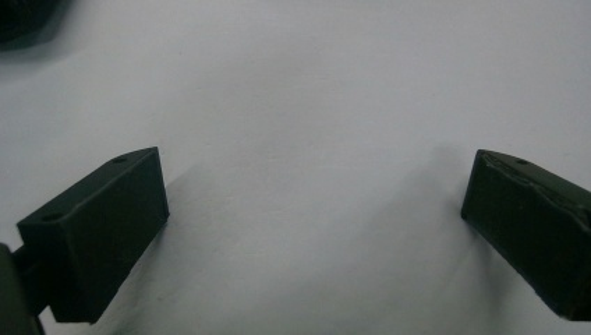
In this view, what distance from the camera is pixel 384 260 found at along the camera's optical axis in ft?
0.30

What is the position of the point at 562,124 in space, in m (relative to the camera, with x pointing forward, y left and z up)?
(0.112, -0.100, 0.016)

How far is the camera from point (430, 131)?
0.11 m

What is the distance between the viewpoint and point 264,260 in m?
0.09

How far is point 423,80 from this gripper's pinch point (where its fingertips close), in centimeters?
5.5

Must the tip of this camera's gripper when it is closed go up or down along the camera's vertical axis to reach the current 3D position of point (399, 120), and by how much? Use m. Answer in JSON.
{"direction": "up", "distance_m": 0.019}

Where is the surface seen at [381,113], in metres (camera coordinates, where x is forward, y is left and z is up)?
(0.113, -0.032, 0.020)

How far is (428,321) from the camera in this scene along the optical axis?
0.280 ft

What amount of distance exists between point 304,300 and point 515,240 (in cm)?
5.5

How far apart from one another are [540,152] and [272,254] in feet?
0.33

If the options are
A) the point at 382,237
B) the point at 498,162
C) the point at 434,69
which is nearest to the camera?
the point at 498,162

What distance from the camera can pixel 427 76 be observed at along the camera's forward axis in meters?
0.12

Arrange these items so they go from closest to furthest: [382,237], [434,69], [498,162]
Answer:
[498,162] < [382,237] < [434,69]

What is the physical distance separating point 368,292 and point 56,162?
11.1 centimetres

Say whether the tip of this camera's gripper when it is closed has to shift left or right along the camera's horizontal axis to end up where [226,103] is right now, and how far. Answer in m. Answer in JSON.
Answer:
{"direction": "left", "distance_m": 0.036}

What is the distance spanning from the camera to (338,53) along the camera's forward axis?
124mm

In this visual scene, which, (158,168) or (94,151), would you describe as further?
(94,151)

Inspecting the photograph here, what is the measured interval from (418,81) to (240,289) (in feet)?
0.33

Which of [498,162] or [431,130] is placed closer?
[498,162]

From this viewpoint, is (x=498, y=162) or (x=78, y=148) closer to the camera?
(x=498, y=162)

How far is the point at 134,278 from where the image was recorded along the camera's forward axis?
0.09m

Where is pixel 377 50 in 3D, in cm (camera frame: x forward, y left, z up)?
(12.5, -3.4, 4.8)

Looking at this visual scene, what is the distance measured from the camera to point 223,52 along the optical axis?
12.3 centimetres

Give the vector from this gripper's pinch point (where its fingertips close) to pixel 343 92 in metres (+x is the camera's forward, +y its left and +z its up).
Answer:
(0.005, -0.009, 0.031)

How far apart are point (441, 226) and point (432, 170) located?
1.9 centimetres

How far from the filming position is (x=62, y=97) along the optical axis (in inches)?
4.47

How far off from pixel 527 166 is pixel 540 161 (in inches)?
1.85
